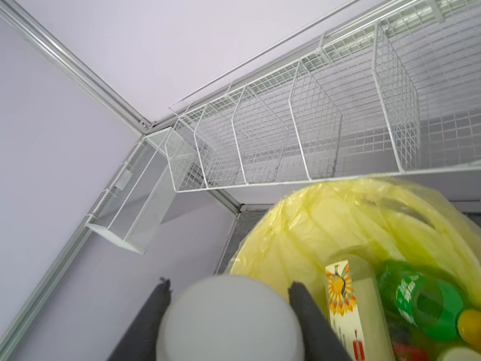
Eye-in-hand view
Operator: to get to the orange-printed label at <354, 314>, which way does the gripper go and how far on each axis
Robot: 158 millimeters right, 244 millimeters down and 152 millimeters forward.
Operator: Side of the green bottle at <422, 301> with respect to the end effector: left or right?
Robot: I'd say right.
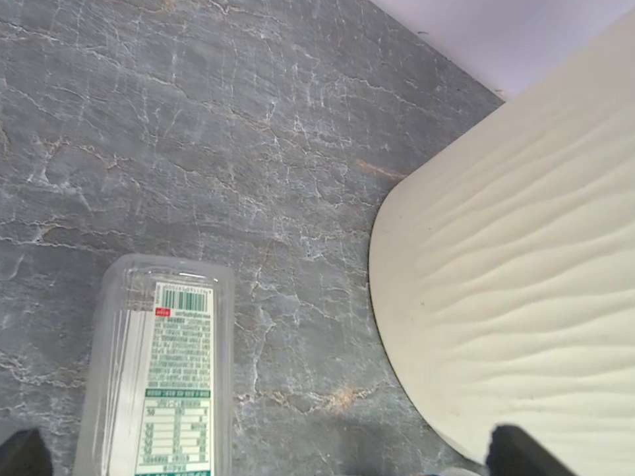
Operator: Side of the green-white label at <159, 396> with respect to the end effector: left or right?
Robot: I'd say left.
